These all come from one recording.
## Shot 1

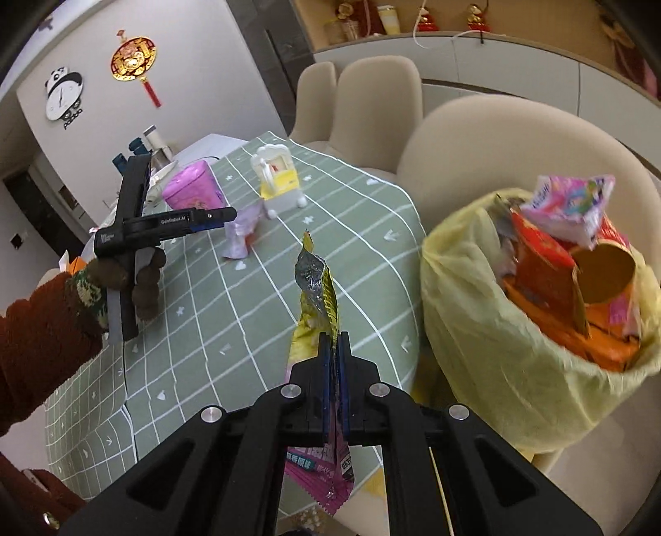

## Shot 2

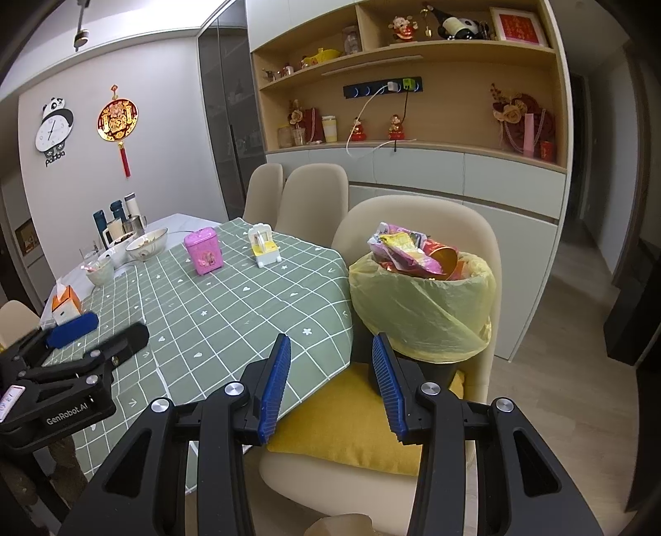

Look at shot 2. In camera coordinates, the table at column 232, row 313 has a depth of 431mm.
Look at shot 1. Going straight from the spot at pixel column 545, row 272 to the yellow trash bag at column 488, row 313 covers 44mm.
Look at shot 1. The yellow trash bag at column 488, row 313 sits 122mm from the camera.
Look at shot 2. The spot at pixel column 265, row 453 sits 487mm from the camera.
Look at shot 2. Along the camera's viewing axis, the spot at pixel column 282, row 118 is 1493mm out.
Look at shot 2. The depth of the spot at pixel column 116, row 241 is 844mm.
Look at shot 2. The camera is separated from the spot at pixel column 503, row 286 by 939mm.
